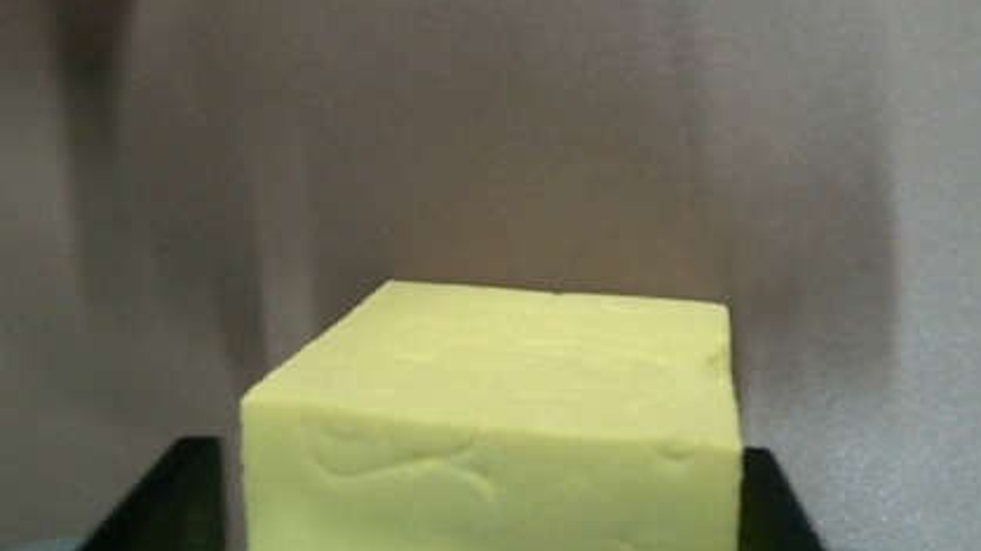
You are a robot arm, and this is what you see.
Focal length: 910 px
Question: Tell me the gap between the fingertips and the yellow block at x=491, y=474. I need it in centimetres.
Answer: 5.8 cm

